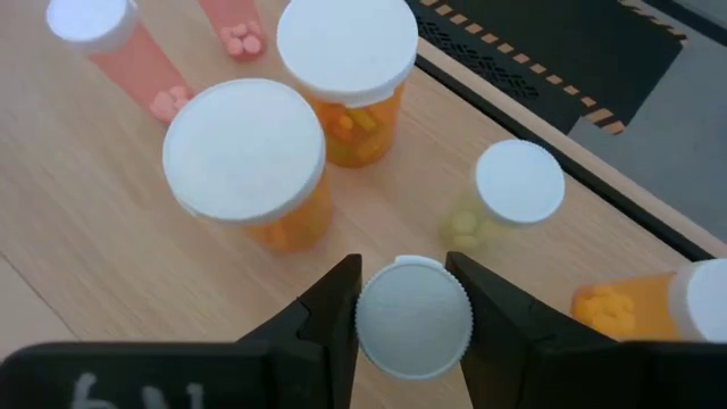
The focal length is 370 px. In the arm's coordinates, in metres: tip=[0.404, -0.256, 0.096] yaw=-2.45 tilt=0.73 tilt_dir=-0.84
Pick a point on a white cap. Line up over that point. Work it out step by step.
White cap: pixel (243, 160)
Going straight down, the gripper lands at: (404, 268)
Offset right in the picture ≈ -0.044 m
Offset up in the picture ≈ 0.026 m
Picture right, in the arm's axes = (cos(yaw), sin(yaw)) = (cos(-2.45), sin(-2.45)) = (-0.770, -0.638)
Picture up, in the arm's axes = (-sin(yaw), cos(yaw)) = (0.638, -0.770)
Move = offset right × picture right + offset up × picture up = -0.044 × (-0.770, -0.638) + 0.026 × (0.638, -0.770) = (0.050, 0.008) m
Goal = tip + move = (0.404, -0.256) + (0.050, 0.008) = (0.454, -0.248) m
Distance to move = √(0.050² + 0.008²) = 0.051 m
Already lined up (within 0.02 m)? 0.051 ≥ 0.02, so no
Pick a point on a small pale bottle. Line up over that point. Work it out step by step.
Small pale bottle: pixel (99, 27)
Going straight down, the gripper lands at: (404, 268)
Offset right in the picture ≈ -0.100 m
Offset up in the picture ≈ 0.077 m
Picture right, in the arm's axes = (cos(yaw), sin(yaw)) = (cos(-2.45), sin(-2.45)) = (-0.770, -0.638)
Picture up, in the arm's axes = (-sin(yaw), cos(yaw)) = (0.638, -0.770)
Move = offset right × picture right + offset up × picture up = -0.100 × (-0.770, -0.638) + 0.077 × (0.638, -0.770) = (0.126, 0.005) m
Goal = tip + move = (0.404, -0.256) + (0.126, 0.005) = (0.530, -0.251) m
Distance to move = √(0.126² + 0.005²) = 0.126 m
Already lined up (within 0.02 m)? 0.126 ≥ 0.02, so no
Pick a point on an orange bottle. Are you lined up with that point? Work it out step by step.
Orange bottle: pixel (662, 307)
Going straight down, the gripper lands at: (404, 268)
Offset right in the picture ≈ 0.077 m
Offset up in the picture ≈ -0.011 m
Picture right, in the arm's axes = (cos(yaw), sin(yaw)) = (cos(-2.45), sin(-2.45)) = (-0.770, -0.638)
Picture up, in the arm's axes = (-sin(yaw), cos(yaw)) = (0.638, -0.770)
Move = offset right × picture right + offset up × picture up = 0.077 × (-0.770, -0.638) + (-0.011) × (0.638, -0.770) = (-0.066, -0.041) m
Goal = tip + move = (0.404, -0.256) + (-0.066, -0.041) = (0.338, -0.297) m
Distance to move = √((-0.066)² + (-0.041)²) = 0.078 m
Lined up (within 0.02 m)? 0.078 ≥ 0.02, so no
